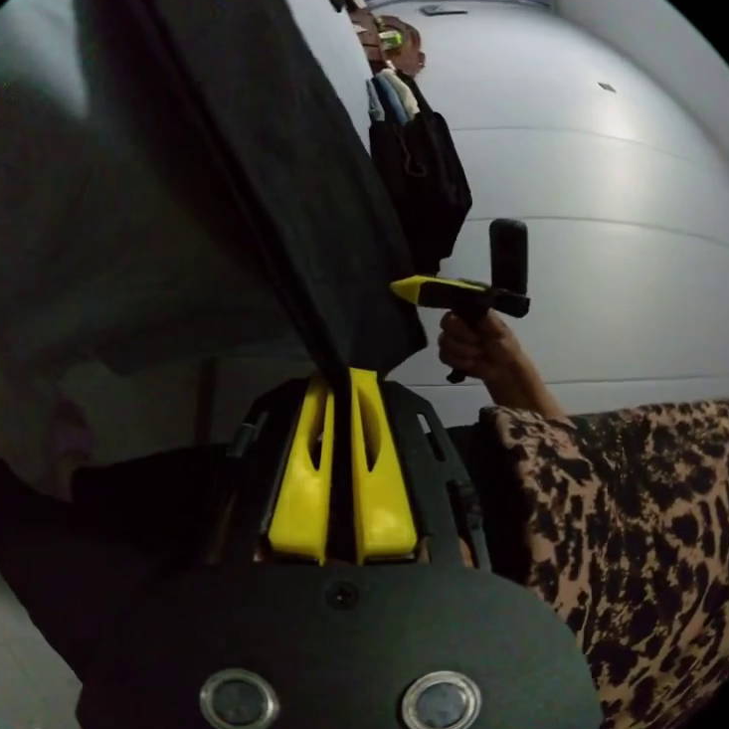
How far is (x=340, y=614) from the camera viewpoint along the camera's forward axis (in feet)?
0.130

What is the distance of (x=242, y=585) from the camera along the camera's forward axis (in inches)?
1.64

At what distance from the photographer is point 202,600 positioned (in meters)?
0.037

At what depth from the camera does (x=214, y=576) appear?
0.042 m

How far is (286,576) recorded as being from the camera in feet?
0.148

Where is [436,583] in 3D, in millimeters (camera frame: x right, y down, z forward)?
(16, 45, 46)

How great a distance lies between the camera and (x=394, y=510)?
0.220ft

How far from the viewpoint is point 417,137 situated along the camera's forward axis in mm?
633

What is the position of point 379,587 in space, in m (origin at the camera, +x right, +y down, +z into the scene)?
(0.004, 0.044, 0.045)

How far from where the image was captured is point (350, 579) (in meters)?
0.046

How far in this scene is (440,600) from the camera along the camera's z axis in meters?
0.043
